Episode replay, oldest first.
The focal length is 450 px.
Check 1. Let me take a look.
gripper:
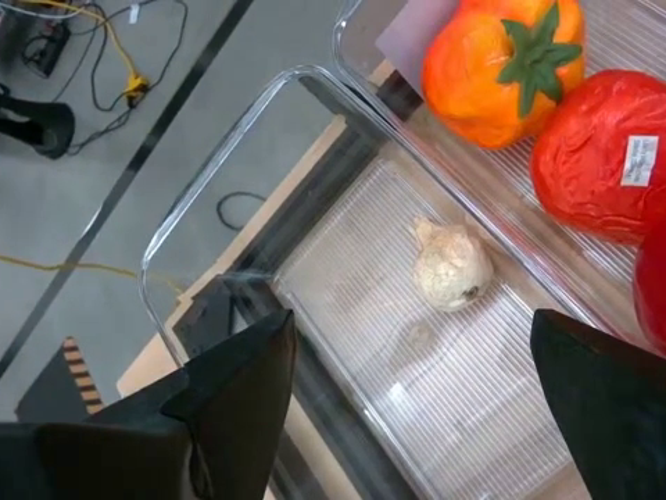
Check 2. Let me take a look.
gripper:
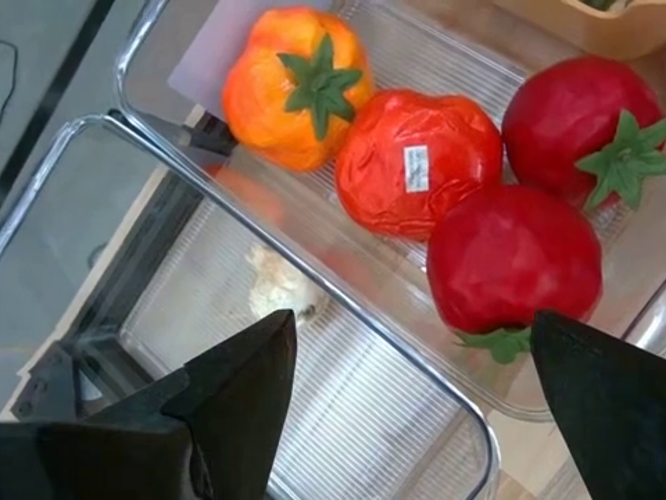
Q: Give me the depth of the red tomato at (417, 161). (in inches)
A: 7.8 inches.
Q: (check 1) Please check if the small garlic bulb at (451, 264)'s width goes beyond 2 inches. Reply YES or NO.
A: NO.
